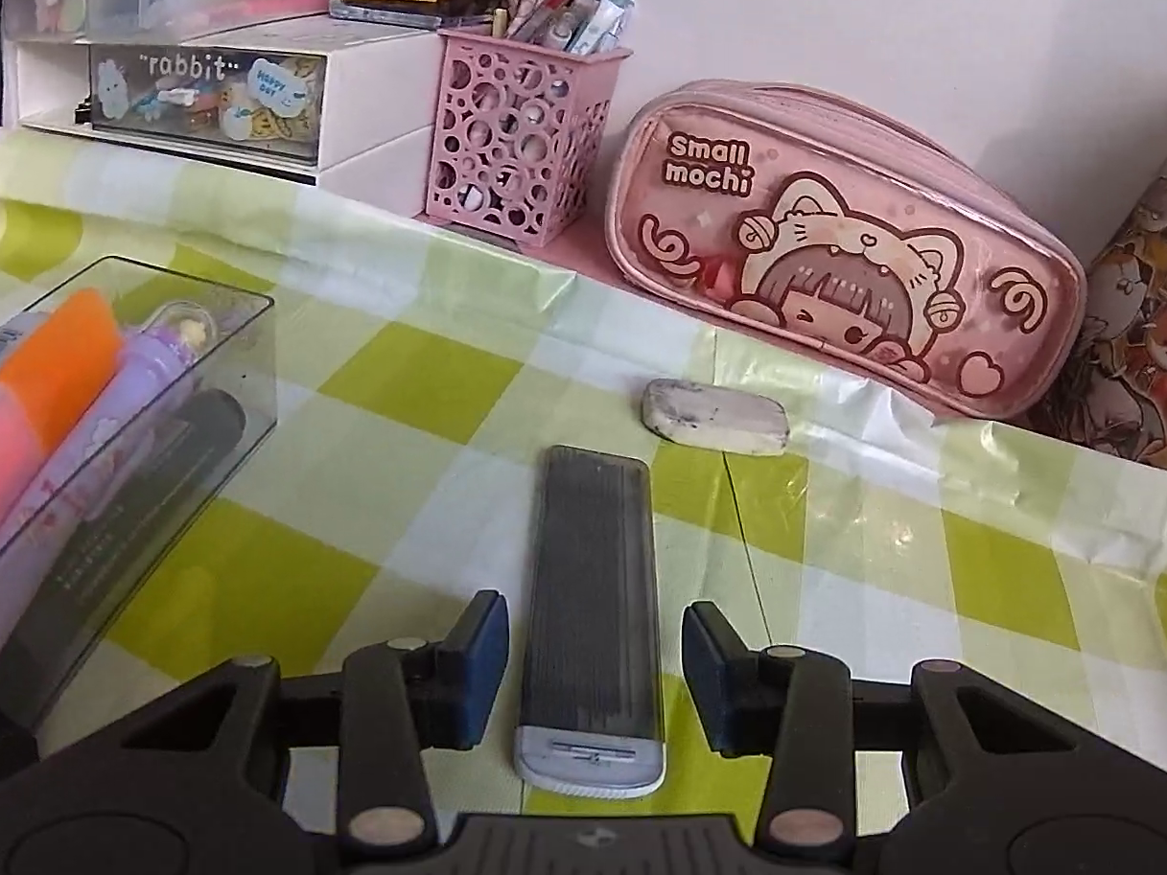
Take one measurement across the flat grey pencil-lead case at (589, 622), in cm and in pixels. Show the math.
True size ≈ 2.8 cm
Edge pixels: (527, 617), (658, 628)
Size in the image = √((658 - 527)² + (628 - 617)²) = 131 px
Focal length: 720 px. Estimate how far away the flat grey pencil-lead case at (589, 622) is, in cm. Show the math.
Depth = focal length × true size / size in the image = 720 × 2.8 / 131 = 15.4 cm
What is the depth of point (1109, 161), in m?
0.281
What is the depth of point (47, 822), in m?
0.044
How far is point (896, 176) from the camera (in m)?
0.253
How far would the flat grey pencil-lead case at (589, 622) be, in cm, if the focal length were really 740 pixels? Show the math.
Depth = focal length × true size / size in the image = 740 × 2.8 / 131 = 15.8 cm
